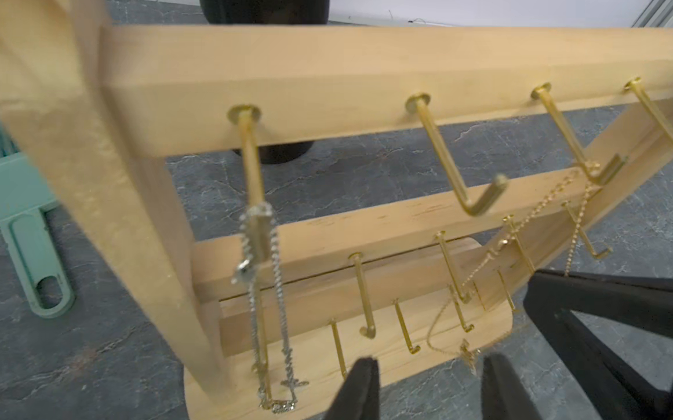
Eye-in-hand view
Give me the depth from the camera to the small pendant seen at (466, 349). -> 12.4 in.
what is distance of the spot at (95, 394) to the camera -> 12.1 in.
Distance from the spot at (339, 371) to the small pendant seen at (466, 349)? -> 4.1 in.
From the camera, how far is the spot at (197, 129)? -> 3.5 in.
